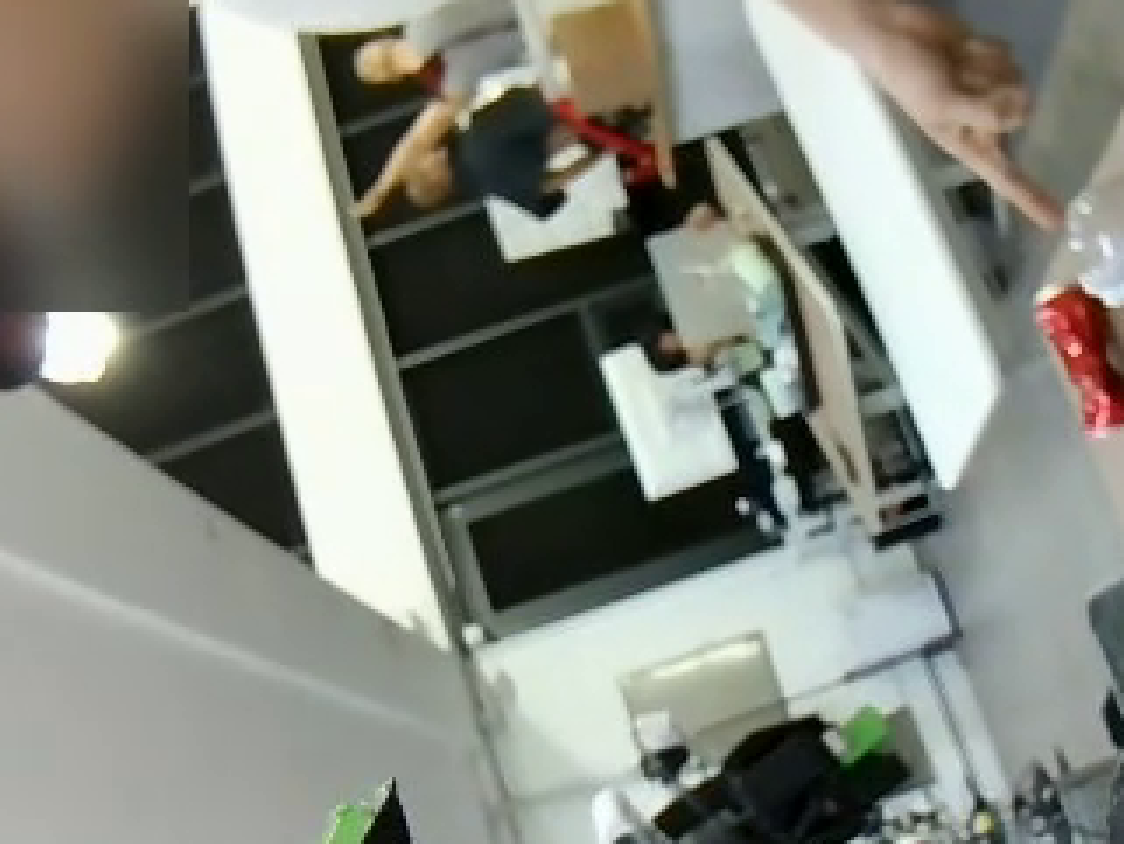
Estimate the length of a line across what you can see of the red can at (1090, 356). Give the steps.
Real size ≈ 12.3 cm
Opposite edges: (1058, 284), (1121, 425)
Apparent size = √((1121 - 1058)² + (425 - 284)²) = 154 px
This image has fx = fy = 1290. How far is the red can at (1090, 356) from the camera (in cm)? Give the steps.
Depth = focal length × real size / apparent size = 1290 × 12.3 / 154 = 103.0 cm
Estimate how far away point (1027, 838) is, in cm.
266.5
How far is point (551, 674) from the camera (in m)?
5.55
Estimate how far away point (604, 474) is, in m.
5.64
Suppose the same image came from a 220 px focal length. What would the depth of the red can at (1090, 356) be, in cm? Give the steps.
Depth = focal length × real size / apparent size = 220 × 12.3 / 154 = 17.6 cm
